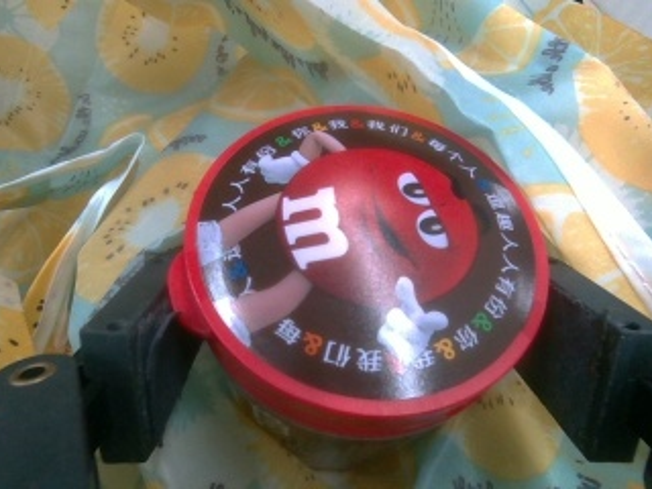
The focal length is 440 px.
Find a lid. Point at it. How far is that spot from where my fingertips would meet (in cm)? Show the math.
Where the fingertips would meet: at (344, 270), depth ≈ 11.2 cm
Lid: at (359, 280), depth ≈ 6.3 cm
Ahead = object depth - fingertip depth = 6.3 - 11.2 = -4.9 cm
Right of the fingertips ≈ -0.2 cm
Down from the fingertips ≈ -0.1 cm
Total distance = √(ahead² + right² + down²) = √((-4.9)² + (-0.2)² + (-0.1)²) = 4.9 cm
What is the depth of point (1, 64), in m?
0.167
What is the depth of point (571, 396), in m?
0.068
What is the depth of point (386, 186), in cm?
7.2
